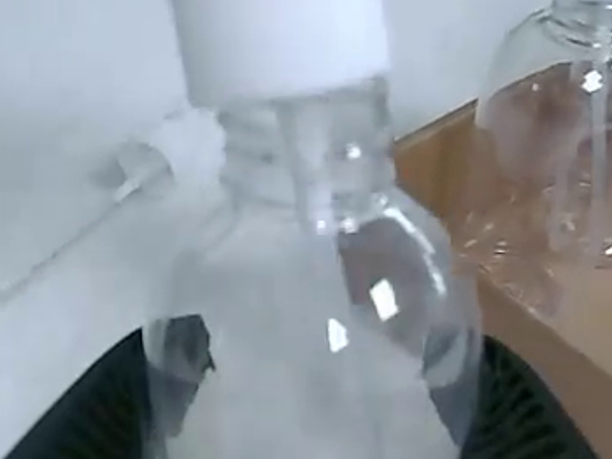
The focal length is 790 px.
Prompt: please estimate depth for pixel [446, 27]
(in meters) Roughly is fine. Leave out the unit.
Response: 0.36

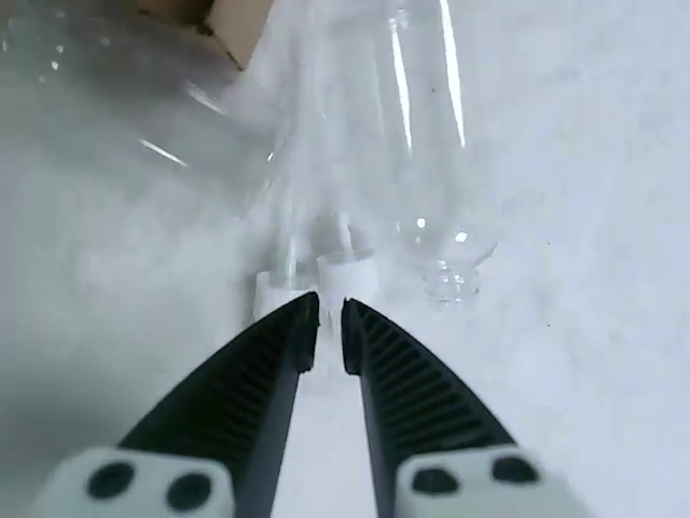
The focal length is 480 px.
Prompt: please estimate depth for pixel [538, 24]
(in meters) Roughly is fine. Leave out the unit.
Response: 0.20

